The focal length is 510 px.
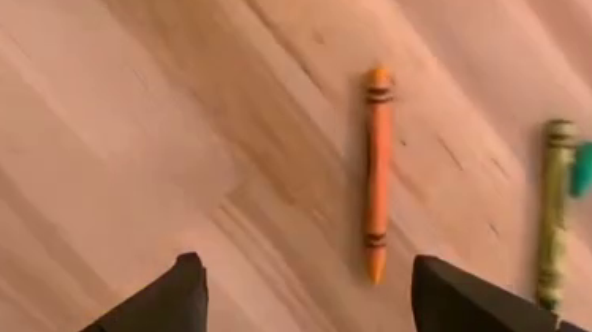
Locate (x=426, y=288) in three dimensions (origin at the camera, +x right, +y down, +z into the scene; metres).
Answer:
(0.025, 0.023, 0.097)

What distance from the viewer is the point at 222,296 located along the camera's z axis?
22.1 cm

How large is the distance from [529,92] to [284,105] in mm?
106

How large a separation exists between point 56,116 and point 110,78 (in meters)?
0.027

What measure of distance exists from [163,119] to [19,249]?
8.3 centimetres

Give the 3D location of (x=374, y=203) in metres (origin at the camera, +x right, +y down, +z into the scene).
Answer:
(0.033, 0.016, 0.220)

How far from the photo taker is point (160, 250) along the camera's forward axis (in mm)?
217

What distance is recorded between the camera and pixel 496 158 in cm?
22.8

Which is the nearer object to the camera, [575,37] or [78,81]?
[78,81]

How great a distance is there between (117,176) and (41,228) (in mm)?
40

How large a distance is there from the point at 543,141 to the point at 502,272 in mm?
61

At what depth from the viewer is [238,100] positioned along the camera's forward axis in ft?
0.706

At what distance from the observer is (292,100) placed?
217 millimetres

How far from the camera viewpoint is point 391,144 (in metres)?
0.223

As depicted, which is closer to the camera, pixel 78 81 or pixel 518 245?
pixel 78 81

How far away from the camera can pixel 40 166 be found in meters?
0.209

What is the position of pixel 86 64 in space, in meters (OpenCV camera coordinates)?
(-0.086, -0.042, 0.207)

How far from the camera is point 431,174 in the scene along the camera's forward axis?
8.90 inches

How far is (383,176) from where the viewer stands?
0.715 feet

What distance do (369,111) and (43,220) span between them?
0.145 m
